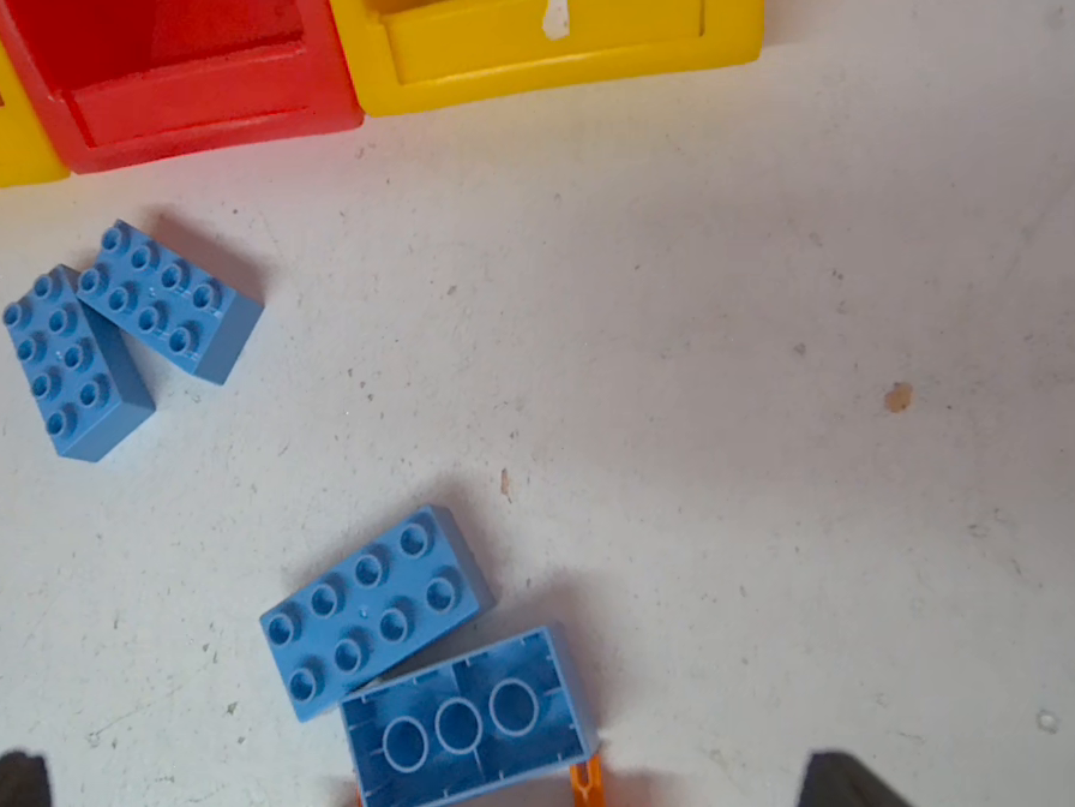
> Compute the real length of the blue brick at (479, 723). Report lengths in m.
0.064 m
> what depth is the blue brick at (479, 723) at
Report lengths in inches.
8.5 in
